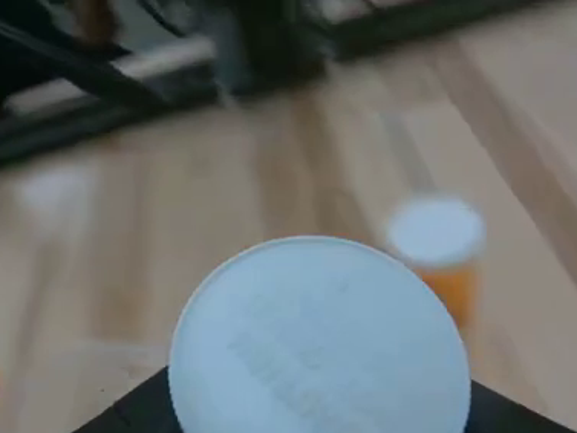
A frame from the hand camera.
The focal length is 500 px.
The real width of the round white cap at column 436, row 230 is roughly 4.4 centimeters.
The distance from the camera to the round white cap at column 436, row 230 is 24.0 centimeters.
